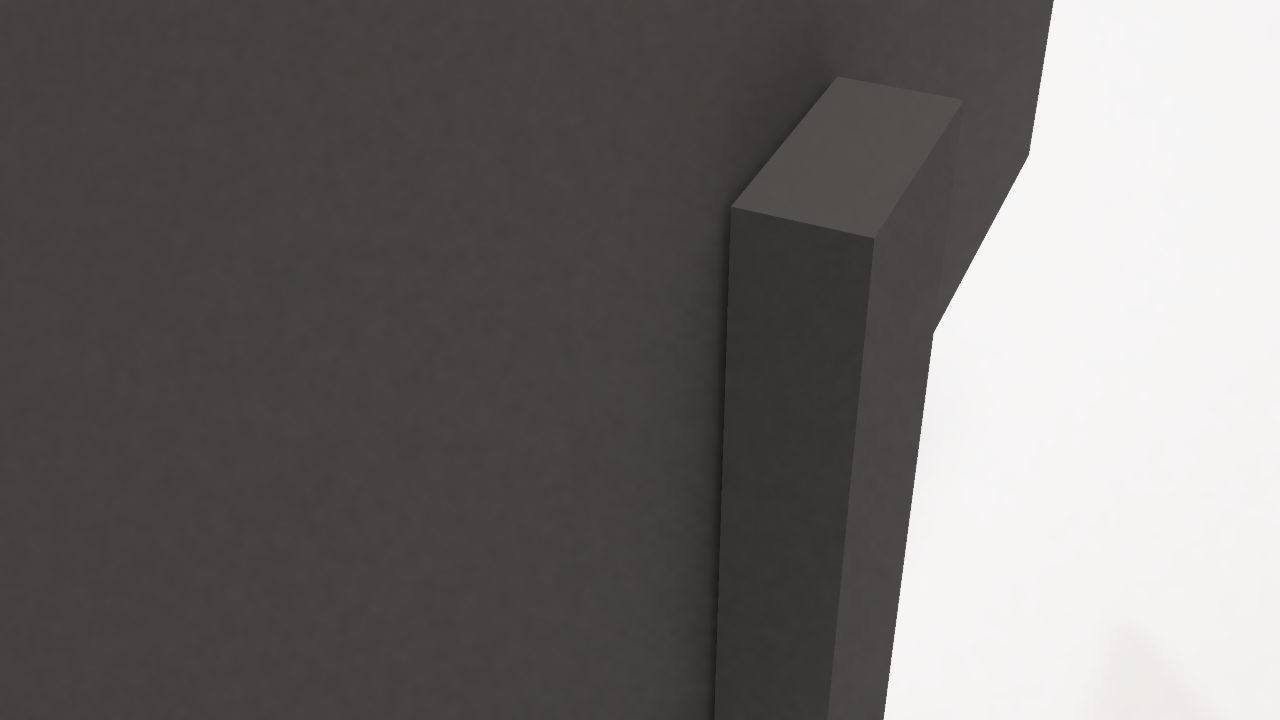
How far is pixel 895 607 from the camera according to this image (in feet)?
1.18

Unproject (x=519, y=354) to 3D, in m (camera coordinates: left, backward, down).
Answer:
(0.015, -0.195, -0.001)

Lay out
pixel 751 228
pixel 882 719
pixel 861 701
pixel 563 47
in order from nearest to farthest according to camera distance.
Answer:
pixel 563 47
pixel 751 228
pixel 861 701
pixel 882 719

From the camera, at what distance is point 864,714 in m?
0.36

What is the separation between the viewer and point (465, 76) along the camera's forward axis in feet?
0.54

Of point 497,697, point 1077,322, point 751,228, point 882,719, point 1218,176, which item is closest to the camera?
point 497,697

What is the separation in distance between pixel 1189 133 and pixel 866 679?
625 millimetres

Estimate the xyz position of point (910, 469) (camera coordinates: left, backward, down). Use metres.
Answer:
(-0.059, -0.332, 0.024)

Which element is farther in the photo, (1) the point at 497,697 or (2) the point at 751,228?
(2) the point at 751,228

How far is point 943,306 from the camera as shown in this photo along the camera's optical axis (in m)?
0.47

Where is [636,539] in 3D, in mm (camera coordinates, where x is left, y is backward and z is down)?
(1, -256, 30)

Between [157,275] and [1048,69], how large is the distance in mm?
888

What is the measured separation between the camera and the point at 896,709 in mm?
528

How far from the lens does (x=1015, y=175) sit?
1.791 ft

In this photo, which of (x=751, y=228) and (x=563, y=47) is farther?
(x=751, y=228)

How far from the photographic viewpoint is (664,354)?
9.71 inches

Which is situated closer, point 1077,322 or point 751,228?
point 751,228

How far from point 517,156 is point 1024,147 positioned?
0.40 m

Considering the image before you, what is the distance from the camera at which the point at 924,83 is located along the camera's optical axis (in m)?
0.37

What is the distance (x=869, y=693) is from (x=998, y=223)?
1.583ft

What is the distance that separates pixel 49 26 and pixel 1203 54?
3.141 feet

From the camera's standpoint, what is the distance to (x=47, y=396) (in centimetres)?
11.8
